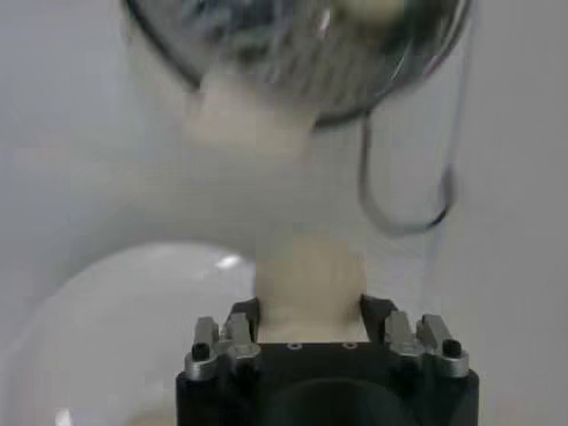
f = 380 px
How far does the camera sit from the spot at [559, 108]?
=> 671 mm
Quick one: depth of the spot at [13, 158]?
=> 388 mm
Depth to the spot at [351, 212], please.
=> 520 mm
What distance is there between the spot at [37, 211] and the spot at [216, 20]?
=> 263 mm
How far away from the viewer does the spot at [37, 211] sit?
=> 393 mm
